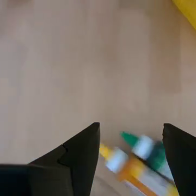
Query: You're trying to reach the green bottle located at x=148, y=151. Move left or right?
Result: right
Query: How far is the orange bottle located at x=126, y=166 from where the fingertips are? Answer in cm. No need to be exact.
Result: 11 centimeters
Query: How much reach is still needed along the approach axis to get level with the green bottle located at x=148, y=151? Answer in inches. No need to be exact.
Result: 3 inches
